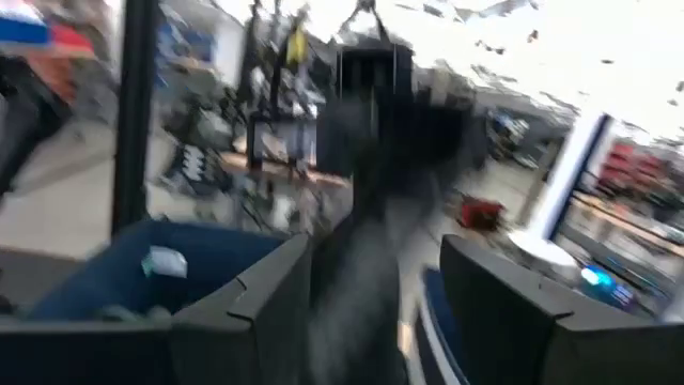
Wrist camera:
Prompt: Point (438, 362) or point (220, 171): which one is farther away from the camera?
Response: Point (220, 171)

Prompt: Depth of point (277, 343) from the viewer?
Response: 2.9 inches

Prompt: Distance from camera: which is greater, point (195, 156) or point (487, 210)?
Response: Point (487, 210)

